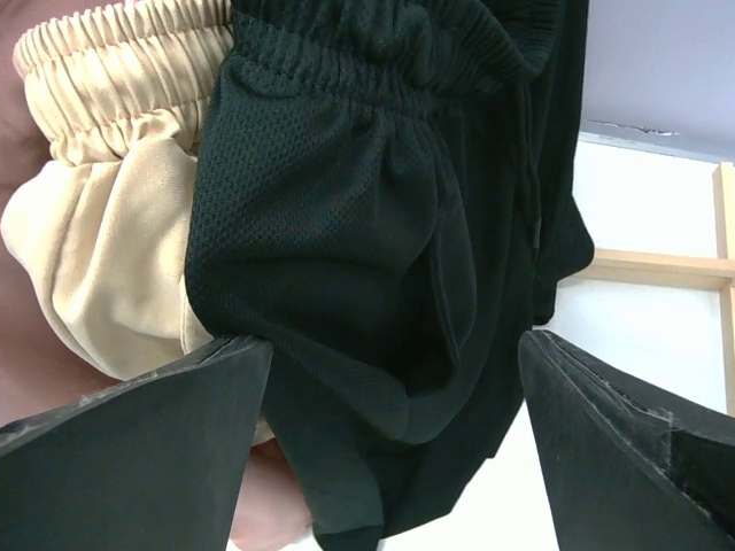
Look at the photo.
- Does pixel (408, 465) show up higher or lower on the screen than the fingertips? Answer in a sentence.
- In the photo, pixel (408, 465) appears lower than the fingertips.
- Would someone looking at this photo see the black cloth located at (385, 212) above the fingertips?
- Yes.
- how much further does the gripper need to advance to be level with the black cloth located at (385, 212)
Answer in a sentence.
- Only counting the approach direction, the black cloth located at (385, 212) is forward of the fingertip plane by 1.1 inches.
